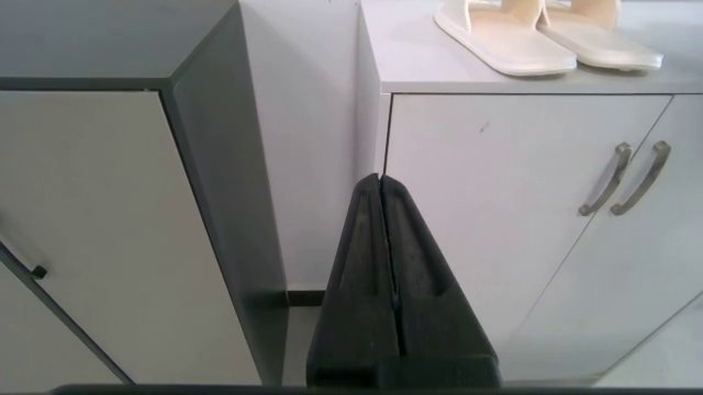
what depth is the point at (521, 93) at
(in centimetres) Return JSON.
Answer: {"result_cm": 27}
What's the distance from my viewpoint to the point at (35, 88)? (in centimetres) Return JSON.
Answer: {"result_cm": 28}
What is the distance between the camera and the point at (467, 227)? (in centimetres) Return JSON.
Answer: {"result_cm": 38}
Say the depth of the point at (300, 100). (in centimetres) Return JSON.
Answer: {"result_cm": 55}
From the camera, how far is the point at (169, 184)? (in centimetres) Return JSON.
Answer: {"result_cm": 34}
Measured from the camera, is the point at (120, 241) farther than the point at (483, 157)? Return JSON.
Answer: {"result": true}
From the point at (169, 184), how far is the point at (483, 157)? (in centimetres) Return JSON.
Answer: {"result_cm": 29}
